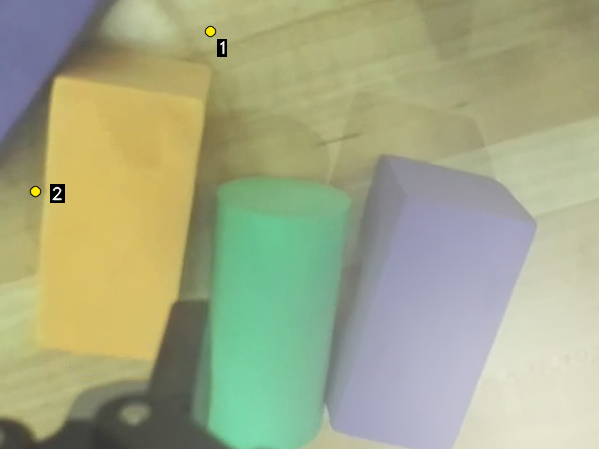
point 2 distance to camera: 23.9 cm
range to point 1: 22.7 cm
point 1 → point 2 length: 7.1 cm
